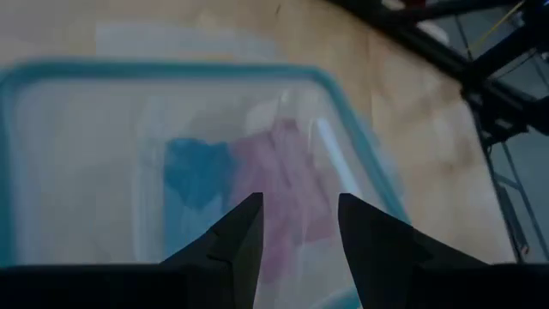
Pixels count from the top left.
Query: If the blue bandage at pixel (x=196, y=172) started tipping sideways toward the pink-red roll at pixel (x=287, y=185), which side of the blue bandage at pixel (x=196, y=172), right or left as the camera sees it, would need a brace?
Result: right
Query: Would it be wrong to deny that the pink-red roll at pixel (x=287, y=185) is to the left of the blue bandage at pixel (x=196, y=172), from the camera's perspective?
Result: no
